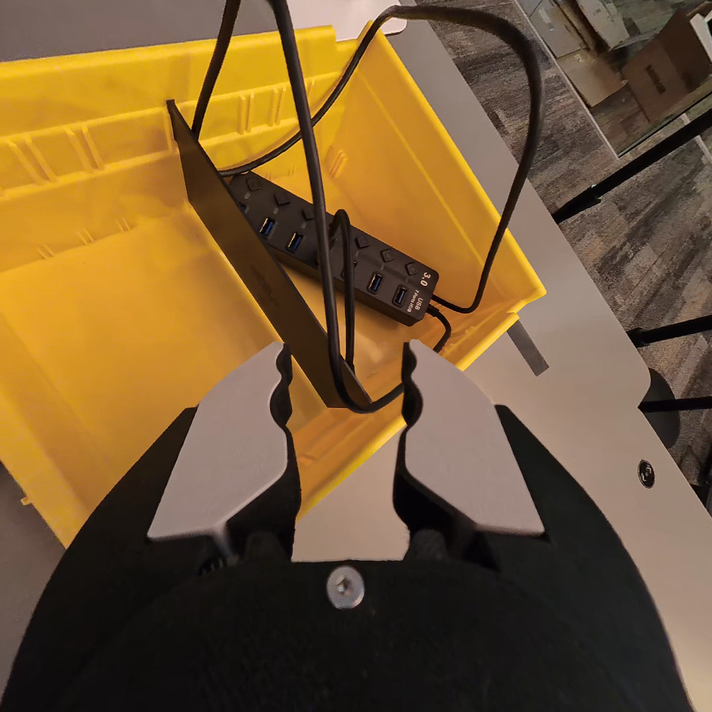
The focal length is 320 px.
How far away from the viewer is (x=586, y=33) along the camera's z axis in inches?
88.29

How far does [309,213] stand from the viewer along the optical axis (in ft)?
0.789

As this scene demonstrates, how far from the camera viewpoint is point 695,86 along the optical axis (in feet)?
6.957

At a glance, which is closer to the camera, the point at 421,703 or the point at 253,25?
the point at 421,703

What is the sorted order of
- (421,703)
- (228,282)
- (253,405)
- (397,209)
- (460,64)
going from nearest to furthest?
(421,703)
(253,405)
(228,282)
(397,209)
(460,64)

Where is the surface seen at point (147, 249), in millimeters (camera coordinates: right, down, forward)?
(-145, -74, 223)

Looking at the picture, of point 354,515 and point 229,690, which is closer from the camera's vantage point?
point 229,690

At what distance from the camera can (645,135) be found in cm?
226.1

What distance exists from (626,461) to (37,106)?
60.5cm

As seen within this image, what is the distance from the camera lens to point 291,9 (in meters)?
0.322

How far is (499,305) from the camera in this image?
0.244 metres

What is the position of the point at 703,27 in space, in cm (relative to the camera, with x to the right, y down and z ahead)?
(210.7, -198.8, 204.2)

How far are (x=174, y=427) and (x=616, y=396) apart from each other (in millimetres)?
474

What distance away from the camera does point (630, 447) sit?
0.424 metres

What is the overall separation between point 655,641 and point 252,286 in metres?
0.234

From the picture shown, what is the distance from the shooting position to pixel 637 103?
2.348 metres

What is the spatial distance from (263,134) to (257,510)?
0.250 meters

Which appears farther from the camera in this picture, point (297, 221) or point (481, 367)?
point (481, 367)

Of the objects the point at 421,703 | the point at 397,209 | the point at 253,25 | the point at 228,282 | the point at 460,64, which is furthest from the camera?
the point at 460,64

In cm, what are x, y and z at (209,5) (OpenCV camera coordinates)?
(-13.0, -31.0, 29.1)

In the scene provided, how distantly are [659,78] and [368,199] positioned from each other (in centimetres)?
327.4

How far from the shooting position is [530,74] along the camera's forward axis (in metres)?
0.117

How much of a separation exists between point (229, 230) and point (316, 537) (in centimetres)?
21.5
